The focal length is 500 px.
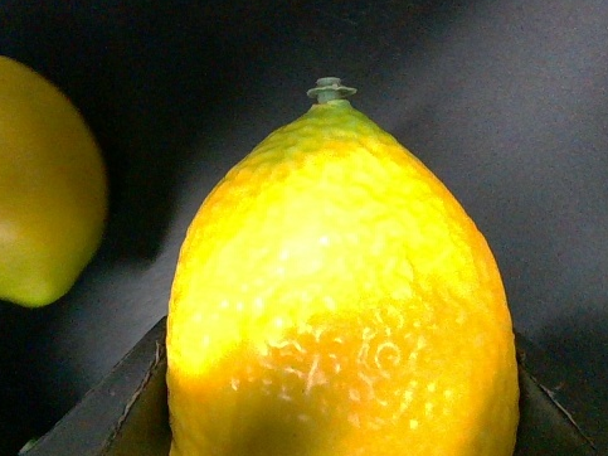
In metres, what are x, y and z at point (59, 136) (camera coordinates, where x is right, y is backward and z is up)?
(-0.069, -0.140, 0.026)

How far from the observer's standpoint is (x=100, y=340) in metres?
0.165

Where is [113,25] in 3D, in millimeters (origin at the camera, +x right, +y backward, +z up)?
(-62, -162, 66)

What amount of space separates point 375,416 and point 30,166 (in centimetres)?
11.0

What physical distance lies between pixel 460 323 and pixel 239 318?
31 mm

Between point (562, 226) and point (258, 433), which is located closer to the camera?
point (258, 433)

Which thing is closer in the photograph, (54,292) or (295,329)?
(295,329)

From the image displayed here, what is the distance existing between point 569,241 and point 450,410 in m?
0.087

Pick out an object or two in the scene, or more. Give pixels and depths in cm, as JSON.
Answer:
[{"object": "small oval yellow lemon", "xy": [343, 294], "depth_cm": 7.0}]

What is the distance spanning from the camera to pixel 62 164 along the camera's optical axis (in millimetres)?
137

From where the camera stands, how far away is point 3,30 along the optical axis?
0.556 feet

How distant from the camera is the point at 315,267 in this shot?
70 mm

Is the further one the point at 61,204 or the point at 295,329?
the point at 61,204

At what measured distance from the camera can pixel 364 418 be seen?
0.068 meters

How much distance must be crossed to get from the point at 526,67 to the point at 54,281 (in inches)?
5.59

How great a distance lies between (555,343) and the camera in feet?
0.456

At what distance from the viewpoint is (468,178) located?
0.143 meters

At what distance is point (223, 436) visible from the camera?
0.236 ft
